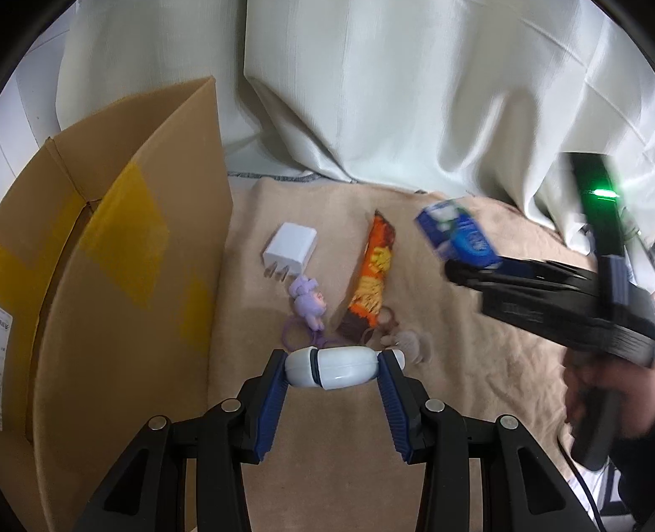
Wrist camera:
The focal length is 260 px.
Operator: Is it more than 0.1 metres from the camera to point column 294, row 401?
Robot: yes
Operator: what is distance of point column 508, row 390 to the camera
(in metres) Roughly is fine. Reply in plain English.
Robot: Point column 508, row 390 lies at roughly 0.18 metres from the camera.
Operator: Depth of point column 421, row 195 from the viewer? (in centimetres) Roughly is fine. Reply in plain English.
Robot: The depth of point column 421, row 195 is 30 centimetres.
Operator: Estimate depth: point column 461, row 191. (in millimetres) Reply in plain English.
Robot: Along the camera's viewing axis, point column 461, row 191 is 347 millimetres out.
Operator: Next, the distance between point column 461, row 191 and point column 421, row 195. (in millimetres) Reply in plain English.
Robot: In the real scene, point column 461, row 191 and point column 421, row 195 are separated by 98 millimetres, point to point.
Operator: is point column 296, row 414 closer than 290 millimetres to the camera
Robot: yes
